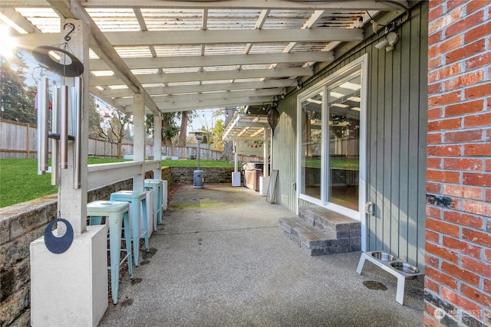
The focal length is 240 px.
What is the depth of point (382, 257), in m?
2.734
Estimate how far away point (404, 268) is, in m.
2.490
